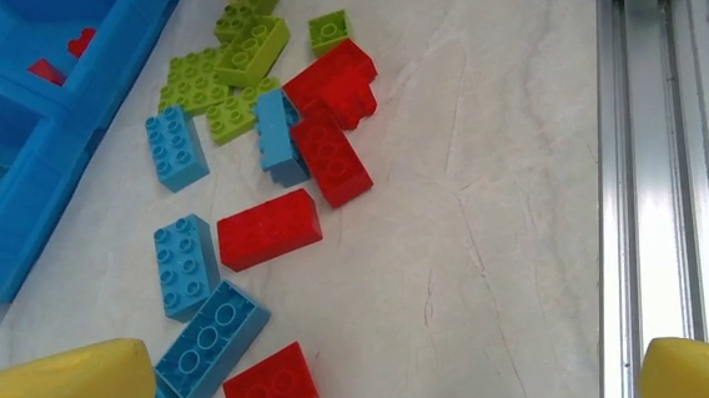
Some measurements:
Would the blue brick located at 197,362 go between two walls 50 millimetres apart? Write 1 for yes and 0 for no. 1
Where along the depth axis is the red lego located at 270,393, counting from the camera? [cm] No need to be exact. 26 centimetres
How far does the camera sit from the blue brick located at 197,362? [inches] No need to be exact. 11 inches
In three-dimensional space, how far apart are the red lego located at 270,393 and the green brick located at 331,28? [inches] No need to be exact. 10 inches
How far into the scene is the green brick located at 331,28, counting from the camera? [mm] 385 millimetres
